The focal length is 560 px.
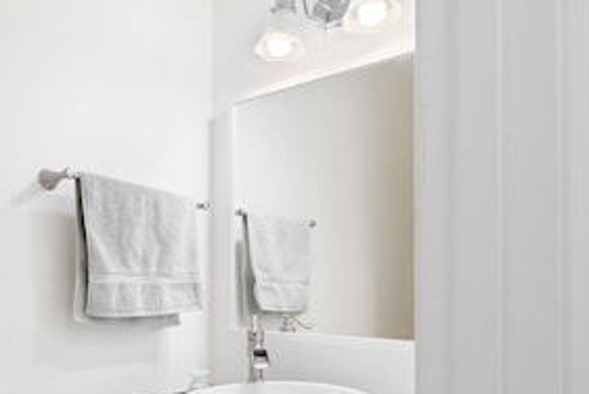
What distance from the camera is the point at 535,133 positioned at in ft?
1.80

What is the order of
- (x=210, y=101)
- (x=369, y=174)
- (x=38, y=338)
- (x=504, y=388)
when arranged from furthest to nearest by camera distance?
(x=210, y=101) → (x=369, y=174) → (x=38, y=338) → (x=504, y=388)

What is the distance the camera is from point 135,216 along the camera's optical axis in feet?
4.66

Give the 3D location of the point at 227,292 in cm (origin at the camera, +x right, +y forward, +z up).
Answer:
(-22, 175, -31)

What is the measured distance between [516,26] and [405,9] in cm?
105

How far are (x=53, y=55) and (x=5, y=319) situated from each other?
0.67 m

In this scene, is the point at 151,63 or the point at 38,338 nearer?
the point at 38,338

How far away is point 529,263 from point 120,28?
1377mm

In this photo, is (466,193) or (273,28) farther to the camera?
(273,28)

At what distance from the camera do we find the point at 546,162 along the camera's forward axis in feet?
1.78

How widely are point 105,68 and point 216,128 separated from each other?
441 mm

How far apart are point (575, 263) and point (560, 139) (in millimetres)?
107

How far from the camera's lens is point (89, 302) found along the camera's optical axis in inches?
50.1

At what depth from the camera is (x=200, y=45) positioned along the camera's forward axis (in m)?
1.88

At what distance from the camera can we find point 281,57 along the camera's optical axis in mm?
1736

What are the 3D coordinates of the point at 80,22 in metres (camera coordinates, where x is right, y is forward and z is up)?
(-0.57, 1.48, 0.45)

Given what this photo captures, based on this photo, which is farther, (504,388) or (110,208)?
(110,208)

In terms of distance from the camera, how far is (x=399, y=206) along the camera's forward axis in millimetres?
1501

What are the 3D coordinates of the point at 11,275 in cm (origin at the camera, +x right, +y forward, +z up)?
(-66, 118, -18)

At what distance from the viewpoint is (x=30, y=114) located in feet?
4.26

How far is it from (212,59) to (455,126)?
1449mm

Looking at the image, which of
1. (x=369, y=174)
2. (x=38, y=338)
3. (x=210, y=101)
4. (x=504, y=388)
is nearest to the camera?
(x=504, y=388)

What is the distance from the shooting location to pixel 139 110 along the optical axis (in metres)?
1.61
